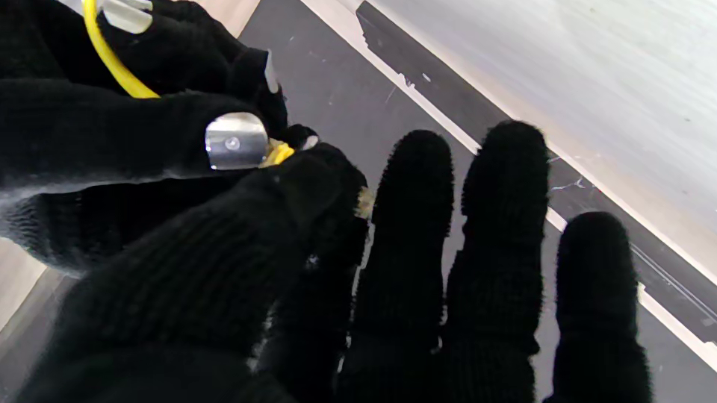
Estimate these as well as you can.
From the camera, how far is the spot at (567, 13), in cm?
20.8 cm
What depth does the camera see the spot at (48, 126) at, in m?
0.088 m
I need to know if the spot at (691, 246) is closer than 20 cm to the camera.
no
